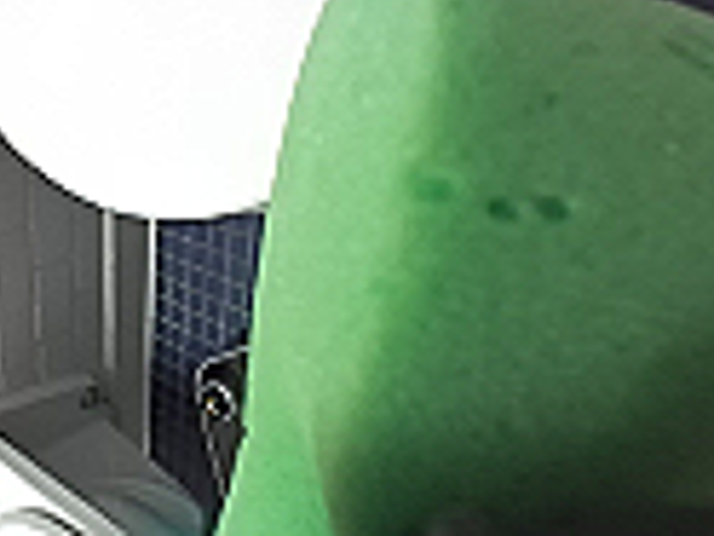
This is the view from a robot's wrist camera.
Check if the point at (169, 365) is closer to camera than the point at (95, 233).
no

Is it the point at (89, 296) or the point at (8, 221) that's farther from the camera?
the point at (89, 296)

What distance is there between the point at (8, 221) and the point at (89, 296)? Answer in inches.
9.4 inches

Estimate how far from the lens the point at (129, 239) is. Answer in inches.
40.5 inches

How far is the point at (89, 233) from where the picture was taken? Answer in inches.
37.7 inches

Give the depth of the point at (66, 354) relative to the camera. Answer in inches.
39.2 inches

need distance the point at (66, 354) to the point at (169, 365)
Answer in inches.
9.1 inches

